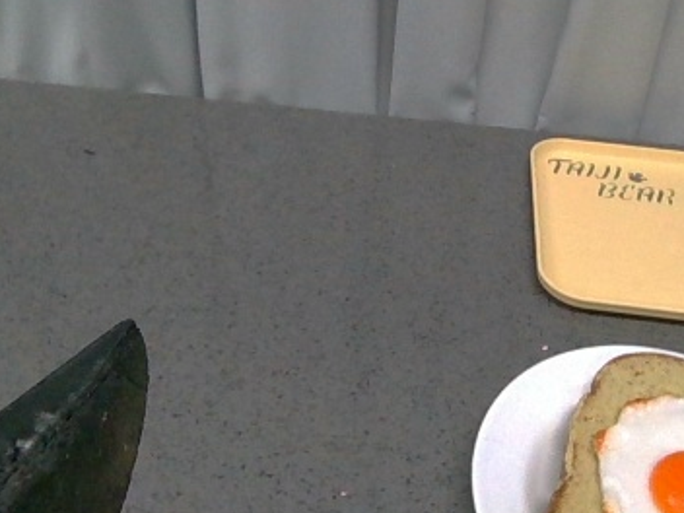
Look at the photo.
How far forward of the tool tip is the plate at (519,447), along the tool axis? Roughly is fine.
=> 20 centimetres
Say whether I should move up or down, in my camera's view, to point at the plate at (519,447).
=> Down
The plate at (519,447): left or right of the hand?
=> Right
